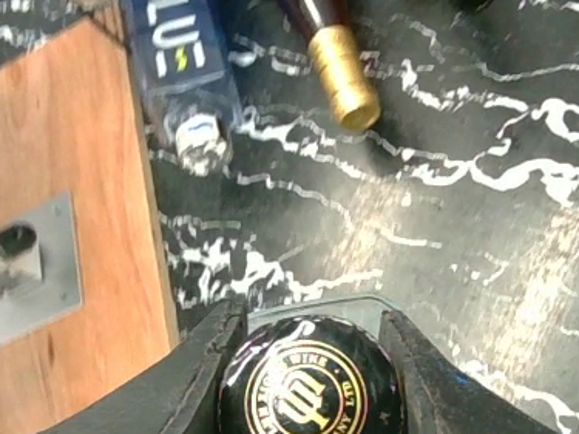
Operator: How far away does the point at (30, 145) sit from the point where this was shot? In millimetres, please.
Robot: ~567 mm
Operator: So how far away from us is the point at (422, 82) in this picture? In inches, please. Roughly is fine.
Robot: ~17 in
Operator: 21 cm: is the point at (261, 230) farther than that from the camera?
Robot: Yes
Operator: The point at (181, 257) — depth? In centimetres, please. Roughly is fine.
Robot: ~47 cm
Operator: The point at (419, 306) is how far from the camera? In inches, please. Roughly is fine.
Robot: ~15 in
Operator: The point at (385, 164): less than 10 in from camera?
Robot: No
